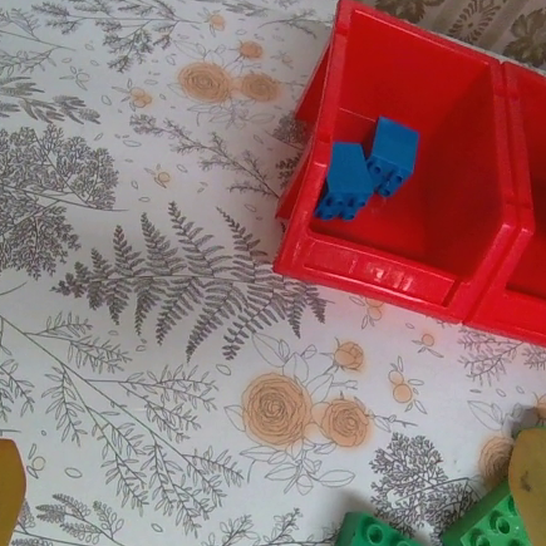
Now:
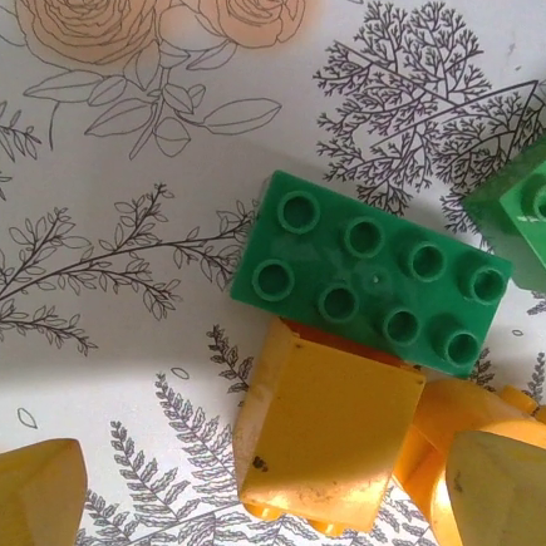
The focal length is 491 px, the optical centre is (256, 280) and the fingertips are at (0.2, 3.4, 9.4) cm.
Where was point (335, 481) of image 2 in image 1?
out of view
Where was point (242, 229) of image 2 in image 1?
[334, 538]
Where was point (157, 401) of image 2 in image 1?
out of view
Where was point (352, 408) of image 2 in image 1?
out of view
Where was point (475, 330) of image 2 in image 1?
out of view
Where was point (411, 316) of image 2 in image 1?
out of view
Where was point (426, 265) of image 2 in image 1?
out of view
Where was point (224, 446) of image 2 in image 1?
out of view
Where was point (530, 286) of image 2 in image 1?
out of view
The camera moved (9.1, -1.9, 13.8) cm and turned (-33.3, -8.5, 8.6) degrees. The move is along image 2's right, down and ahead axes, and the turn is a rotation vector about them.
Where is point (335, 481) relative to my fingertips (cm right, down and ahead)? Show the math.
Match in image 1: out of view, so can't triangulate
Estimated depth ≈ 10.7 cm
Right of the camera = (x − centre x) × depth / focal length = (335 − 256) × 10.7 / 491 = 1.7 cm
Down from the camera = (y − centre y) × depth / focal length = (481 − 280) × 10.7 / 491 = 4.4 cm
From the fingertips = (right, down, depth) − fingertips = (1.7, 4.4, 10.7) − (0.2, 3.4, 9.4) = (1.5, 1.0, 1.3) cm
Would closing now pinch that exact spot? maybe
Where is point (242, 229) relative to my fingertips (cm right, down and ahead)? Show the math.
Match in image 1: (334, 538)
Lens distortion: small
With the camera's turn undone = (334, 538) rotated by (33.3, 8.5, -8.6) degrees = (415, 217)
Disparity in x = 415 − 242 = 173 px
Pixels from centre = 415 − 256 = 159 px
Depth = (focal length × move right − pixels from centre × move ahead) / disparity = (491 × 9.1 − 159 × 13.8) / 173 = (4468.1 − 2194.2) / 173 = 2273.9 / 173 = 13.1 cm
Right of the camera = (x − centre x) × depth / focal length = (242 − 256) × 13.1 / 491 = -0.4 cm
Down from the camera = (y − centre y) × depth / focal length = (229 − 280) × 13.1 / 491 = -1.4 cm
From the fingertips = (right, down, depth) − fingertips = (-0.4, -1.4, 13.1) − (0.2, 3.4, 9.4) = (-0.6, -4.8, 3.7) cm
Would closing now pinch that exact spot? no
